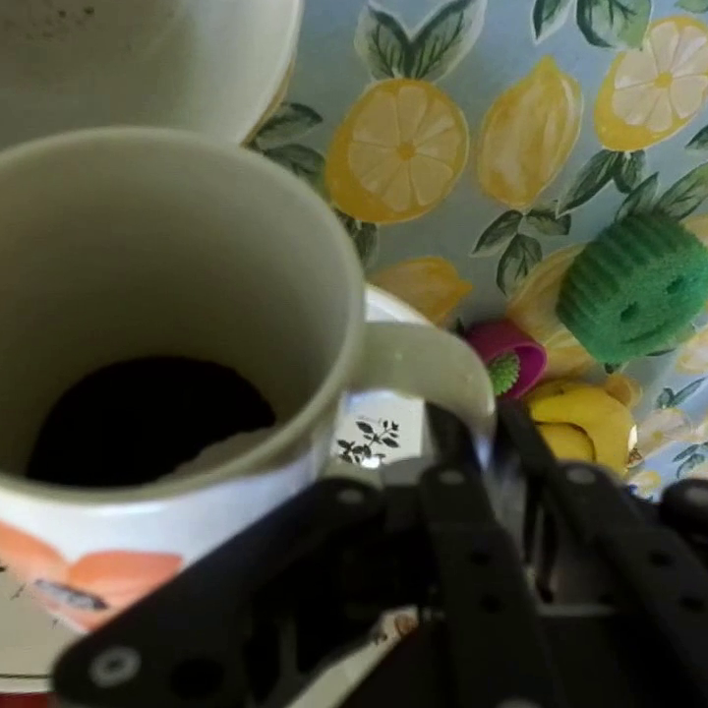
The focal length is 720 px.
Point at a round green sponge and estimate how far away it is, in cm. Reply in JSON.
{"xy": [641, 278], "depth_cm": 41.8}
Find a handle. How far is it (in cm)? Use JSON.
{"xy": [418, 362], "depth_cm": 15.8}
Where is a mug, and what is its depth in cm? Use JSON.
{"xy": [12, 301], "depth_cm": 16.3}
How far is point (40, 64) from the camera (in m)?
0.253
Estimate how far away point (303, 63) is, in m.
0.302
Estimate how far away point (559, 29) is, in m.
0.337
